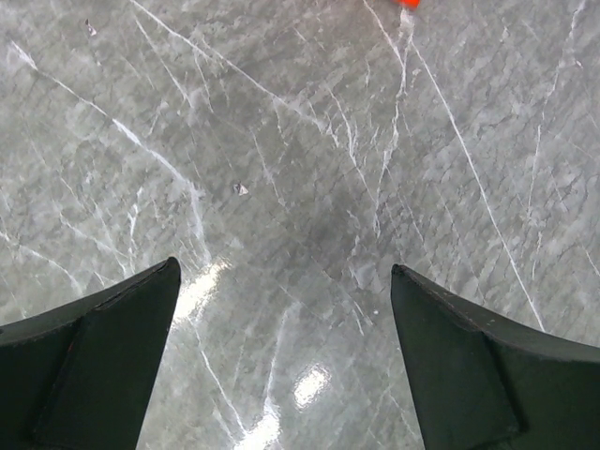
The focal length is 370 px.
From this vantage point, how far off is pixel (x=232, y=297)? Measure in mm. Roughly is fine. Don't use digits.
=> three hundred thirteen millimetres
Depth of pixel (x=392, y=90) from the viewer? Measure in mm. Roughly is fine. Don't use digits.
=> three hundred forty-seven millimetres
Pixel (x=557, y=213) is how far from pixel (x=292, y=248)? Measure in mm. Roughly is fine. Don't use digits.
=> two hundred sixty millimetres
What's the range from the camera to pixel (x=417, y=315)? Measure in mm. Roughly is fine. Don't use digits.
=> one hundred sixteen millimetres
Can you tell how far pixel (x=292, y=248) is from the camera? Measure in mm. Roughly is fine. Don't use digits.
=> three hundred twenty-two millimetres
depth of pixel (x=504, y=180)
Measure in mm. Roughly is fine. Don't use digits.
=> three hundred fifty millimetres
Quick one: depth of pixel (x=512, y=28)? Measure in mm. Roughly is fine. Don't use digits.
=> three hundred sixty-seven millimetres
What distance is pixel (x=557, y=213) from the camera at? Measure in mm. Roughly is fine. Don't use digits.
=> three hundred fifty-two millimetres
